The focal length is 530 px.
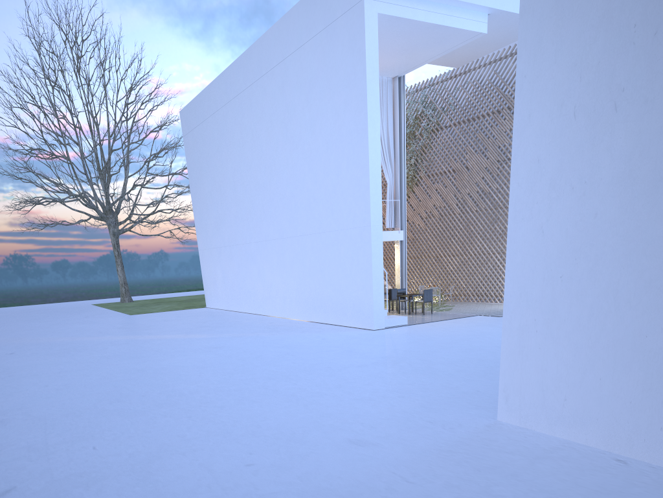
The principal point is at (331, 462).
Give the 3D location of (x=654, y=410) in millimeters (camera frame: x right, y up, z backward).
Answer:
(1516, 250, -2502)

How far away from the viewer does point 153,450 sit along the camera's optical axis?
3.20 meters

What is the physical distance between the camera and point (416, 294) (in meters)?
9.29

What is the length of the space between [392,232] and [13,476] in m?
8.34

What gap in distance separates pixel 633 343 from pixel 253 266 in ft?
30.9

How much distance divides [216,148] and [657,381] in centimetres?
1119

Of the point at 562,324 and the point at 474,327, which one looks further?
the point at 474,327

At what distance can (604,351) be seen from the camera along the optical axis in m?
2.65

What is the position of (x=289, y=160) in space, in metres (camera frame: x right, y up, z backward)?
(-0.69, 4.90, -8.63)

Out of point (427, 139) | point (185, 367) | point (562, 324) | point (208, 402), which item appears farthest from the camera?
point (427, 139)

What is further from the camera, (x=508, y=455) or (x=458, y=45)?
(x=458, y=45)

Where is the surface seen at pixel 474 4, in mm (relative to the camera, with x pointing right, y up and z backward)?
(1853, 5944, -6915)

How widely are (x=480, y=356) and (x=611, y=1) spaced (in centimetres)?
324

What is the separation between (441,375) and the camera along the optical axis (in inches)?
183

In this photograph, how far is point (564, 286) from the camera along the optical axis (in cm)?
275

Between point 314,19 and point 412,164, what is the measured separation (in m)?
4.37

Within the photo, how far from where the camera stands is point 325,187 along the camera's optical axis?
7907mm

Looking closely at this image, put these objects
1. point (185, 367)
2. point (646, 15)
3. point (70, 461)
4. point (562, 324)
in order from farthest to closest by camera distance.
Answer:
point (185, 367)
point (70, 461)
point (562, 324)
point (646, 15)

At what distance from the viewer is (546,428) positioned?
3058mm

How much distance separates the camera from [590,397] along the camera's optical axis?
2773 millimetres

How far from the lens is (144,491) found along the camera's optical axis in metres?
2.62

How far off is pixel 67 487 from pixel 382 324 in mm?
5828
